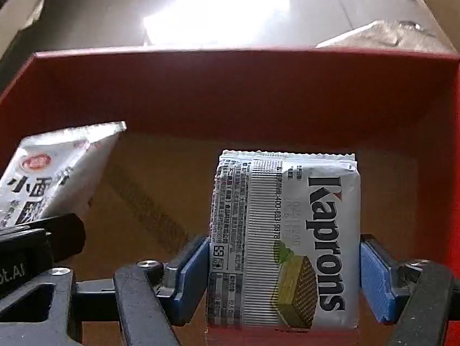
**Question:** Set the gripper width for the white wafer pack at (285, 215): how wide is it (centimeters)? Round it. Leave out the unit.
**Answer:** 5

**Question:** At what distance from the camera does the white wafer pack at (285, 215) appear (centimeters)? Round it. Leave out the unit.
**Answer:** 13

